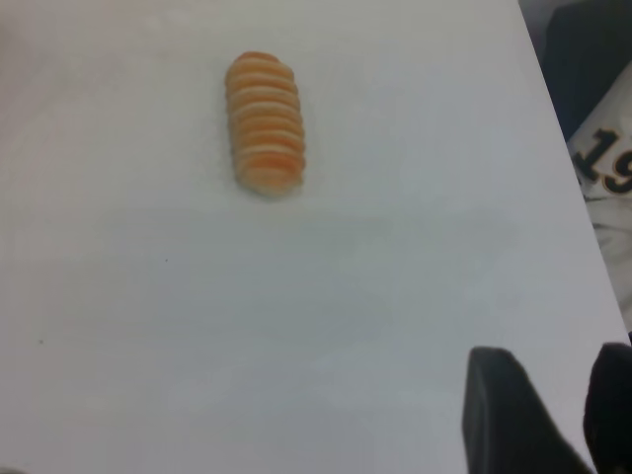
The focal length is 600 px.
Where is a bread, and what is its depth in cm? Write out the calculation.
Pixel: (266, 123)
Endpoints: (228, 128), (302, 119)
Size in pixels = √((302 − 228)² + (128 − 119)²) = 75 px
Actual size ≈ 6.4 cm
Depth = focal length × actual size ÷ size in pixels = 600 × 6.4 ÷ 75 = 51.2 cm
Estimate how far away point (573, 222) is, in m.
0.521
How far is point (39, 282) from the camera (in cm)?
44.9
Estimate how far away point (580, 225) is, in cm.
52.0
